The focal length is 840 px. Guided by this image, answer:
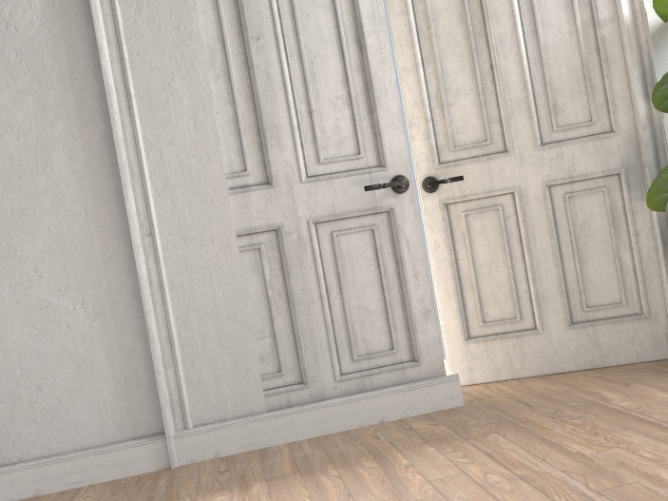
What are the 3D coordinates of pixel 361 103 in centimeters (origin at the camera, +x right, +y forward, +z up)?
(12, 364, 64)

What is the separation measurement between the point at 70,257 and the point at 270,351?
887 mm

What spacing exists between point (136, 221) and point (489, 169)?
164 cm

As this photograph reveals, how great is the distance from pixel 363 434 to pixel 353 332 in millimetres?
453

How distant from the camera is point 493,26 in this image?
393 cm

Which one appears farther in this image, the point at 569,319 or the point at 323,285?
the point at 569,319

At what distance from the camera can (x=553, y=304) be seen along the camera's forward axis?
3.91 metres

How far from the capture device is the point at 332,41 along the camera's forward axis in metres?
3.63

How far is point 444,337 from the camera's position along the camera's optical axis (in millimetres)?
4084

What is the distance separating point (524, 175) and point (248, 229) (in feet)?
4.37

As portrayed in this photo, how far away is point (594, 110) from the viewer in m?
3.83

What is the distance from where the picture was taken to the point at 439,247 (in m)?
4.04

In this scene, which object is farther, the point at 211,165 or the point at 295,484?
the point at 211,165

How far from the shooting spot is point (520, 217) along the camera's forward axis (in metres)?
3.94

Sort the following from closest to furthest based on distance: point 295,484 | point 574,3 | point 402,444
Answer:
1. point 295,484
2. point 402,444
3. point 574,3

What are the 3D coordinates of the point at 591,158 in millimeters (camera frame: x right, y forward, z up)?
(1190, 3836, 426)

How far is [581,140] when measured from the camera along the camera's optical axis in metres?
3.84

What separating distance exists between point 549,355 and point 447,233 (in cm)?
75

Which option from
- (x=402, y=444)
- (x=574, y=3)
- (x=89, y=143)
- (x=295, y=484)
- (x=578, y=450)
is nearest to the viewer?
(x=578, y=450)

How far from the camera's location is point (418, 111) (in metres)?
4.04

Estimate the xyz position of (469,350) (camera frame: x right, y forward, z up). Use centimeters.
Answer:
(65, 402, -48)

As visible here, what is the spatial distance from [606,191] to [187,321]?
1.97 m

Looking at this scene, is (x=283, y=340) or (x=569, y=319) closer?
(x=283, y=340)
